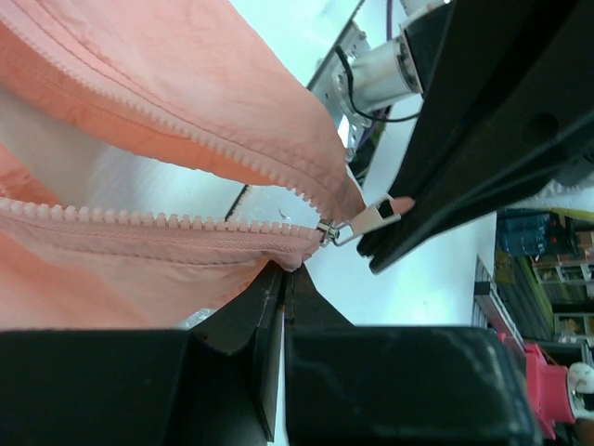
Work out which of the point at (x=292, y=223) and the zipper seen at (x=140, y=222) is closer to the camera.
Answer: the zipper seen at (x=140, y=222)
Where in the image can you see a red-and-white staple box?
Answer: I don't see a red-and-white staple box.
